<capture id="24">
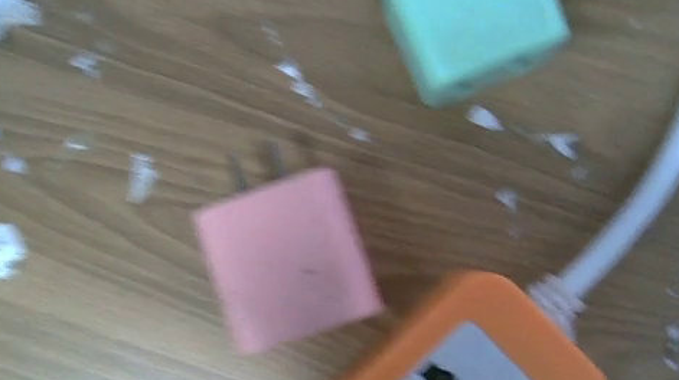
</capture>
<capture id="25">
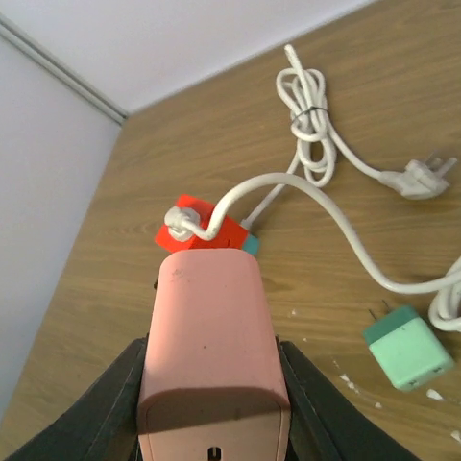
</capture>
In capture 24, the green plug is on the right.
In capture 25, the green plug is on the right.
